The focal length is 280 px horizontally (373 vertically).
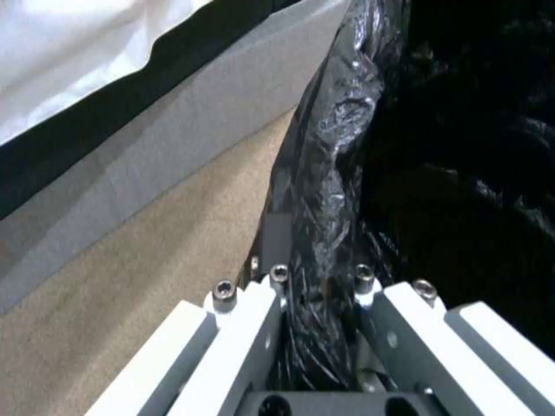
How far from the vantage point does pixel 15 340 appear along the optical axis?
1.346ft

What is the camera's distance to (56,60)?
0.722 feet

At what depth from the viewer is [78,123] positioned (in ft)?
0.979

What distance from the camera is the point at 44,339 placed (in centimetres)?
41.4

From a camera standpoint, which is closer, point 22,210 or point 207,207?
point 22,210

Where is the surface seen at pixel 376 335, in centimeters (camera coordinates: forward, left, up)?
(9.2, -3.3, -3.1)

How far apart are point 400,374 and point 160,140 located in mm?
479

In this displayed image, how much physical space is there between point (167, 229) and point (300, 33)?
16.19 inches

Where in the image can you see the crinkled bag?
(335,191)

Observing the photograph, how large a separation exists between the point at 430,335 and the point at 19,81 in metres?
0.280

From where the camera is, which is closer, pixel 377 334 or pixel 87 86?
pixel 377 334

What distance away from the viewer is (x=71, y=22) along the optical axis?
0.213 metres

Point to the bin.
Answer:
(277,240)

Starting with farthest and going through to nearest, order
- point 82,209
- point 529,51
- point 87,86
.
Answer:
point 82,209 → point 87,86 → point 529,51

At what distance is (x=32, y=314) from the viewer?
1.408 ft

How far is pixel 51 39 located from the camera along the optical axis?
0.681 feet

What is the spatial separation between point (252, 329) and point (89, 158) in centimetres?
41.6

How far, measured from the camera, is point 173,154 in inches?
20.53

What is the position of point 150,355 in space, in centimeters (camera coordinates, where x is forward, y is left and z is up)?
(7.0, 3.2, -2.8)
